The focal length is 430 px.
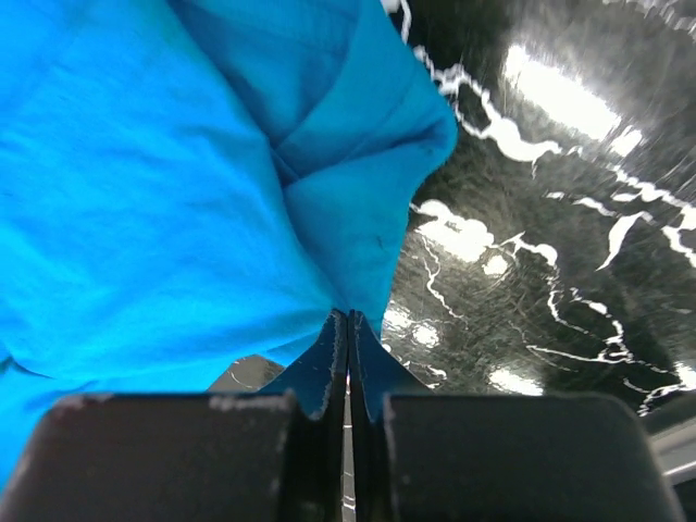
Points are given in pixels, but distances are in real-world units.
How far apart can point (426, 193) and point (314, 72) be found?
0.053 meters

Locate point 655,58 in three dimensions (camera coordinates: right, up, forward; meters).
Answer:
(0.079, 0.054, 0.110)

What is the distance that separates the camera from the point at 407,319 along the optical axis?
181 mm

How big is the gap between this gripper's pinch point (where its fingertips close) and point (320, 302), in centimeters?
1.8

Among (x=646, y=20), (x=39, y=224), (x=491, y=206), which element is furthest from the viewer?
(x=39, y=224)

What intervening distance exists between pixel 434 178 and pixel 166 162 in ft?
0.304

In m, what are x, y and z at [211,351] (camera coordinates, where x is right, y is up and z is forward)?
(-0.059, -0.036, 0.179)

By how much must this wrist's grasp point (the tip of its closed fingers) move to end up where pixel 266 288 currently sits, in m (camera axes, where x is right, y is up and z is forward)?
(-0.031, 0.010, 0.016)

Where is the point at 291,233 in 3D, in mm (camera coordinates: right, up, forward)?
(-21, 12, 152)

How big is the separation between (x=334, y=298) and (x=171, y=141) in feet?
0.261

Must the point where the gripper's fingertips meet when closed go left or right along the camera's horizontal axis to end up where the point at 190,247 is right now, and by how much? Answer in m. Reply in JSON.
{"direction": "left", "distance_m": 0.060}

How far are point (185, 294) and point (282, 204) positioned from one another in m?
0.058

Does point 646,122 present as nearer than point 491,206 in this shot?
Yes

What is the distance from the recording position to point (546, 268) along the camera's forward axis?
6.05 inches

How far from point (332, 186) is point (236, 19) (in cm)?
5.6

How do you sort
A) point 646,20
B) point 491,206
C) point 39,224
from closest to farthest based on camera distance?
1. point 646,20
2. point 491,206
3. point 39,224

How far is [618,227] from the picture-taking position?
13.9 centimetres

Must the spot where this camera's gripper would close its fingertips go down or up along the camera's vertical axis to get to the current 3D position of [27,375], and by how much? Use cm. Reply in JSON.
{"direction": "down", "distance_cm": 3.0}

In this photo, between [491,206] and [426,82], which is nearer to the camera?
[426,82]

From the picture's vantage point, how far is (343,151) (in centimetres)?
13.8

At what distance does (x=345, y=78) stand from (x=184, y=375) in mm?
144

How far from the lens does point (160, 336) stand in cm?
17.8

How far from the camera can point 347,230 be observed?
15.0cm

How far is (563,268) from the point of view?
152 mm

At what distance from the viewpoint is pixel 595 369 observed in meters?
0.178

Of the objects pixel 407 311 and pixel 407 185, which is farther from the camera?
pixel 407 311

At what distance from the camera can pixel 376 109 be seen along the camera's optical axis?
12.8 centimetres
